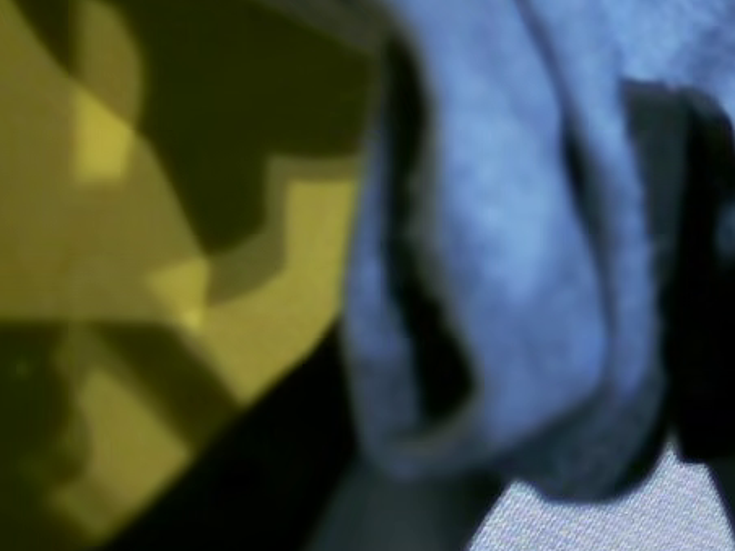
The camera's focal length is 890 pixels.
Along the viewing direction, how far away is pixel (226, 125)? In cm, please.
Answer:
It's about 16.0 centimetres away.
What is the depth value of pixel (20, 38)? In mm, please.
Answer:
It's roughly 154 millimetres from the lens.
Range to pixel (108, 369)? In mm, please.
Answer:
It's about 164 millimetres away.
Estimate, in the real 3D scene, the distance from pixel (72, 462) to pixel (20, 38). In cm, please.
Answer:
roughly 6.9 centimetres
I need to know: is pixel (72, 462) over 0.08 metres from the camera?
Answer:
yes
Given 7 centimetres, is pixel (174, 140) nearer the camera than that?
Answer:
no
